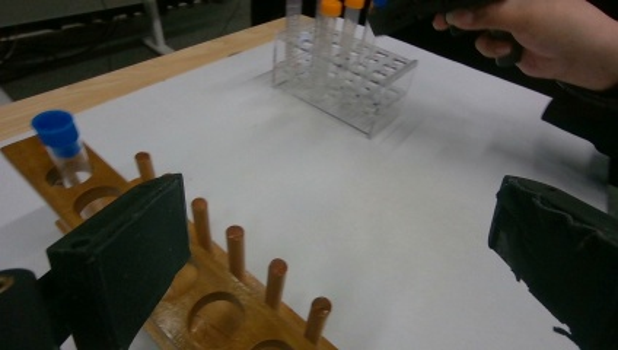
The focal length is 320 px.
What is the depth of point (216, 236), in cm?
25.4
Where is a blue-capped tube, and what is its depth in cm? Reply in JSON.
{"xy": [54, 127], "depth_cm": 14.8}
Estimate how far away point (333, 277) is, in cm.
24.1
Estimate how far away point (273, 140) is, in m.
0.348
